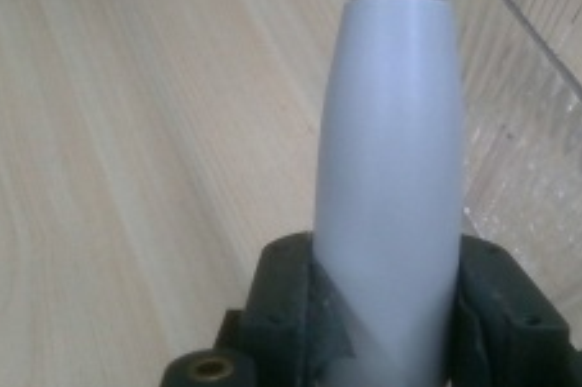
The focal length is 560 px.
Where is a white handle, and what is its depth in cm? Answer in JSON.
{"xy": [388, 175], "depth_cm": 8.1}
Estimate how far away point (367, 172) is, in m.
0.08
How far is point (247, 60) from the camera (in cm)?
23.2
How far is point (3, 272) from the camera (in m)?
0.19
